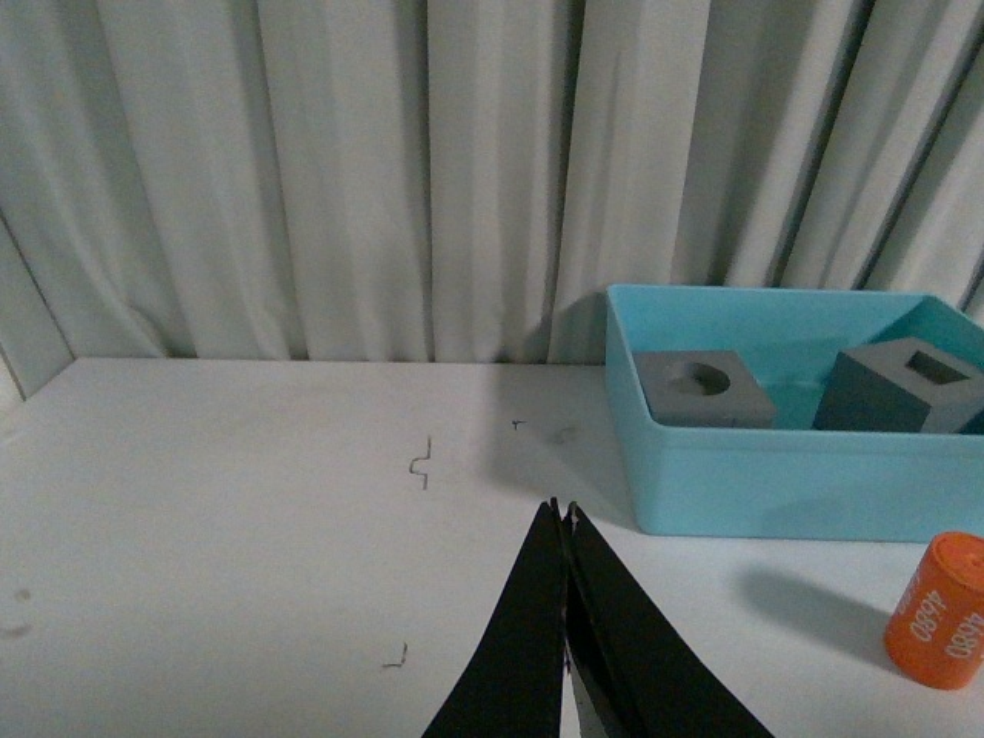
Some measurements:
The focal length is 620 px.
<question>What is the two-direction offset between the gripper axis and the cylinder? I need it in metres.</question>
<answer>0.236 to the right, 0.222 down</answer>
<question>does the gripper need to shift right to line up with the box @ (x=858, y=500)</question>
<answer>Yes.</answer>
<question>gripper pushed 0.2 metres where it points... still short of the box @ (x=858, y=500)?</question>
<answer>Yes.</answer>
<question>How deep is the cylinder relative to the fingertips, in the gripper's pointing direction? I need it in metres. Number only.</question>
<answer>0.143</answer>
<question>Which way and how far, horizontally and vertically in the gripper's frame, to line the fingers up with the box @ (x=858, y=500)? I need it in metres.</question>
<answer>0.244 to the right, 0.213 down</answer>
